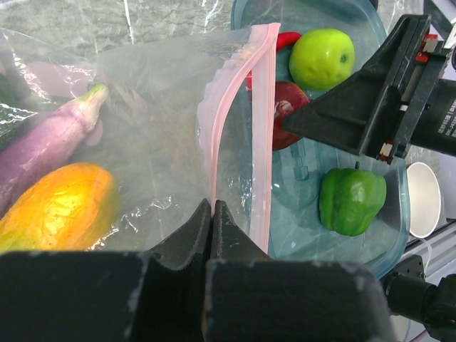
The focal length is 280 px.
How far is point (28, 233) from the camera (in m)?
0.175
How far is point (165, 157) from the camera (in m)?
0.301
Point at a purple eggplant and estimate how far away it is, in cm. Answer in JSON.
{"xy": [43, 142], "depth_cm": 21.7}
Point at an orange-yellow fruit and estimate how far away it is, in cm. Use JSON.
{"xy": [57, 206], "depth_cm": 18.5}
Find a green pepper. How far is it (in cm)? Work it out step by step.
Location: (351, 201)
Edge pixels: (344, 235), (357, 169)
Apparent span = √((357 − 344)² + (235 − 169)²) = 67 px
True span ≈ 9.0 cm
Depth = focal length × true span ÷ apparent span = 280 × 9.0 ÷ 67 = 37.6 cm
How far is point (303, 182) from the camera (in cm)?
39.3
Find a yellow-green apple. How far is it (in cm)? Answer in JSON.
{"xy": [322, 57], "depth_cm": 32.7}
